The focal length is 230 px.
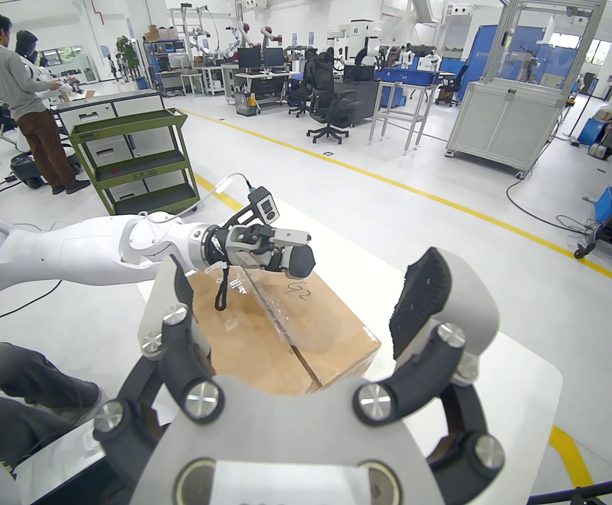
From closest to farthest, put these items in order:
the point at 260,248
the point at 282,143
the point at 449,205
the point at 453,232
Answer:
the point at 260,248 → the point at 453,232 → the point at 449,205 → the point at 282,143

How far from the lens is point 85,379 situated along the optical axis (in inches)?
39.11

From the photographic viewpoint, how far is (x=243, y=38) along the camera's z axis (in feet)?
16.600

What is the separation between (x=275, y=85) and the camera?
474.8cm

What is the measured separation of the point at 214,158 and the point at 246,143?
64.7 centimetres

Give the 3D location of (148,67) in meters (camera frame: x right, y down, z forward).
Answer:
(-3.460, -4.300, 5.251)

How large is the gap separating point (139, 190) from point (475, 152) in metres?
3.737

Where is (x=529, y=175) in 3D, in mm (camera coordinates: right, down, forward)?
(2958, -885, 2593)

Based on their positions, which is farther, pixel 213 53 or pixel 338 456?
pixel 213 53

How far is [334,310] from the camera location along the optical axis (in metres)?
0.405

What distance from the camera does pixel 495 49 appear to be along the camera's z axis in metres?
2.252

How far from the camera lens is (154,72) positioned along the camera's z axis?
5345mm

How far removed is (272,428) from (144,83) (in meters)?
7.567

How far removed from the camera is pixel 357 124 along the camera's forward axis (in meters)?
4.114

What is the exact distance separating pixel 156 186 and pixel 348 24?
14.201ft

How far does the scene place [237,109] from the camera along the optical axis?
4588 millimetres

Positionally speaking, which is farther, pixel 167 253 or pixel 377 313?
pixel 377 313

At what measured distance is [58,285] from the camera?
1374 mm

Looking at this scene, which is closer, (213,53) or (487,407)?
(487,407)

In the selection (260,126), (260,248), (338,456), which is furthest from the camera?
(260,126)

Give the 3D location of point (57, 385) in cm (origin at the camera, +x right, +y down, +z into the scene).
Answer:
(-80.9, 48.0, 73.2)

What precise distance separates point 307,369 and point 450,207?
2.318 meters

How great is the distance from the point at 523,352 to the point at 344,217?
1553 millimetres
